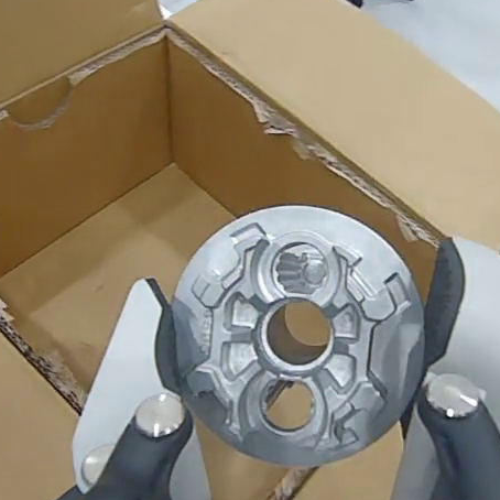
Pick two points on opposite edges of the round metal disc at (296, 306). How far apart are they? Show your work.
Physical span ≈ 5.8 cm
Endpoints: (292, 206), (304, 467)
Apparent span = sqrt((304 - 292)^2 + (467 - 206)^2) = 261 px
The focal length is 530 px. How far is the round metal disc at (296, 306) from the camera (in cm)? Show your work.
Distance = focal length * physical span / apparent span = 530 * 5.8 / 261 = 11.8 cm
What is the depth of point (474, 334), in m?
0.09
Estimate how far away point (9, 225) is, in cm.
40.4
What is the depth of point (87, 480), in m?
0.08
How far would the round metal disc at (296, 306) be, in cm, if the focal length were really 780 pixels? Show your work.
Distance = focal length * physical span / apparent span = 780 * 5.8 / 261 = 17.3 cm
